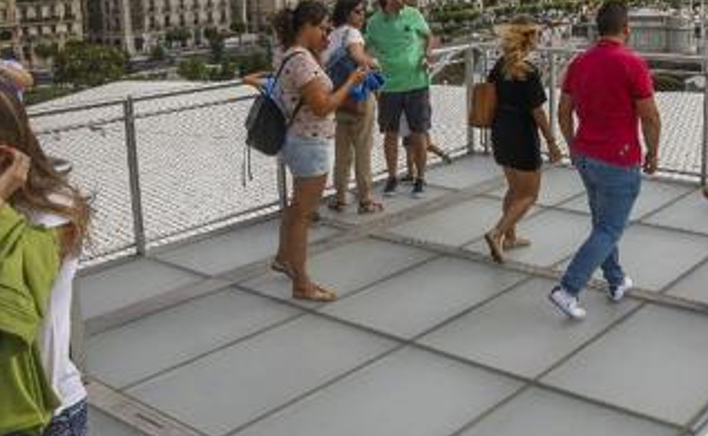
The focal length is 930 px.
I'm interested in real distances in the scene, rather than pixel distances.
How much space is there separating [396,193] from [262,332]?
2.75 m

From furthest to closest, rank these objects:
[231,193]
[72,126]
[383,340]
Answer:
[231,193]
[72,126]
[383,340]

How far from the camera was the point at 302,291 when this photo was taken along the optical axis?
5.25 metres

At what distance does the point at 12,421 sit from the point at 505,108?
12.9 ft

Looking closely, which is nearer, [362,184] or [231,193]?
[362,184]

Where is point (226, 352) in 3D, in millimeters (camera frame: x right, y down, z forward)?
(-629, 656, 4669)

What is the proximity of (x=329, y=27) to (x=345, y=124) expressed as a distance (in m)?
1.02

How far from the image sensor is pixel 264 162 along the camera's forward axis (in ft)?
38.9

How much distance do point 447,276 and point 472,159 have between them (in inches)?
120

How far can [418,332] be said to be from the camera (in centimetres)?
480

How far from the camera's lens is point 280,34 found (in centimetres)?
508

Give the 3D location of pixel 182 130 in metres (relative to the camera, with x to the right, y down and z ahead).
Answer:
(-1.80, -0.91, 9.66)

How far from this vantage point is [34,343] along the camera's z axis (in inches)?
86.8

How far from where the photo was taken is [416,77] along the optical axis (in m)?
7.10

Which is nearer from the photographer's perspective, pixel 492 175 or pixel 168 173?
pixel 492 175

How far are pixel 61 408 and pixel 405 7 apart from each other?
537 cm

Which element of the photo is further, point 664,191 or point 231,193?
point 231,193

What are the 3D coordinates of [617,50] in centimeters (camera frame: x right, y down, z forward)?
(135, -86, 469)

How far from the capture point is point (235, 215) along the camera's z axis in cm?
679

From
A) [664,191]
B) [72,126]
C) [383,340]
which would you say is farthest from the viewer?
[664,191]

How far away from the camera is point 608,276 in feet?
16.8

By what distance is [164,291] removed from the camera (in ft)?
18.0

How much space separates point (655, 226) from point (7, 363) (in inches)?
203
